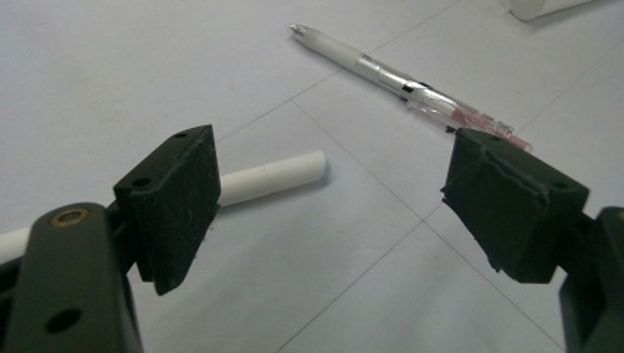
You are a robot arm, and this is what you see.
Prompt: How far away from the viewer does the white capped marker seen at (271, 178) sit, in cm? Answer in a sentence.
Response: It's roughly 13.7 cm from the lens.

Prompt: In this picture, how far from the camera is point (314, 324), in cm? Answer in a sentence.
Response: Its depth is about 11.5 cm.

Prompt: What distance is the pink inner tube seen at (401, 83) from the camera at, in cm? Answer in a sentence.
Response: The camera is 17.0 cm from the pink inner tube seen at (401, 83).

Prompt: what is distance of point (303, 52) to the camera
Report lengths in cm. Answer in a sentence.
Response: It's 19.5 cm away.

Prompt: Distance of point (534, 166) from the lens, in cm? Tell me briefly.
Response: Estimated at 7.7 cm.

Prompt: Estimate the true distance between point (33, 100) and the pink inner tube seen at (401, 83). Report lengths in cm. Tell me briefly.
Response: 20.1 cm or so.

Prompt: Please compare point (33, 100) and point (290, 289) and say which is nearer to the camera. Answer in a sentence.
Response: Point (290, 289) is nearer the lens.

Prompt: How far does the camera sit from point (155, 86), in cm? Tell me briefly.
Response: Around 18.0 cm.

